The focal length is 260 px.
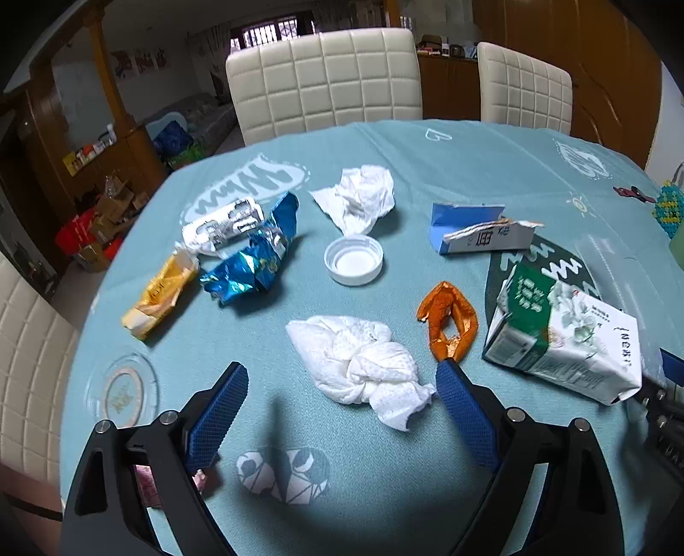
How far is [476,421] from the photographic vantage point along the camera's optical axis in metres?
0.073

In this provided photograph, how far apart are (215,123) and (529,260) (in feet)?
12.271

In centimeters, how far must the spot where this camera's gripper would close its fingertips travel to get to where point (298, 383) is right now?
3.1

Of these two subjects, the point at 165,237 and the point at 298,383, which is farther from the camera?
the point at 165,237

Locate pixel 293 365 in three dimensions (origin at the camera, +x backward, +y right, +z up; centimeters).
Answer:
(-14.6, -2.8, -4.4)

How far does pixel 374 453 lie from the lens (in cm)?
11.2

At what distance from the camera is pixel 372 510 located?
9.3 cm

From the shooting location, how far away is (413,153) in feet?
0.970

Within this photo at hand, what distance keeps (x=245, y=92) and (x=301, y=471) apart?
59.1 centimetres

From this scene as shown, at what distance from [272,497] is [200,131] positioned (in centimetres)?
348.8

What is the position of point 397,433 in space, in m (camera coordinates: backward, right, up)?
(-0.117, 0.028, -0.072)

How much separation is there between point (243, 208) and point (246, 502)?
8.57 inches

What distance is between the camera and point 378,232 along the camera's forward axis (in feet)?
0.680

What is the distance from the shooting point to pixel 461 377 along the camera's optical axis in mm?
94

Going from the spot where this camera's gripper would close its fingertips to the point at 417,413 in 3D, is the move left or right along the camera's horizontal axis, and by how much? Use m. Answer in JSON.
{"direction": "right", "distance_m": 0.039}

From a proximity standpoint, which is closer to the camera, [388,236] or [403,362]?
[403,362]

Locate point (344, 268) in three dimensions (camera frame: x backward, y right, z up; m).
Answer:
(-0.180, 0.002, 0.015)

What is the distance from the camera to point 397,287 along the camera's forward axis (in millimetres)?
172

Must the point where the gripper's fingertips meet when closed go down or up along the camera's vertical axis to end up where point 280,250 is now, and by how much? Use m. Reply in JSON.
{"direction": "up", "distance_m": 0.064}

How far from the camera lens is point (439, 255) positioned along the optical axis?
0.605 feet

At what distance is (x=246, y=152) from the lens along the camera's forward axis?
14.75 inches

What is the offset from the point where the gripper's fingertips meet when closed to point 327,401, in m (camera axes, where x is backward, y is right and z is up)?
(-0.001, -0.008, -0.024)

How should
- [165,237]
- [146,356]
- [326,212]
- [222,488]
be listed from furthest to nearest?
[165,237] > [326,212] > [146,356] > [222,488]

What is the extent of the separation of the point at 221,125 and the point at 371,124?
3.596 metres

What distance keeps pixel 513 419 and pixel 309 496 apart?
0.100 metres

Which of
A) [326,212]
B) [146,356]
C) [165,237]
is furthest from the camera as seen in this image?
[165,237]

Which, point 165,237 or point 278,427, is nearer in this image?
point 278,427
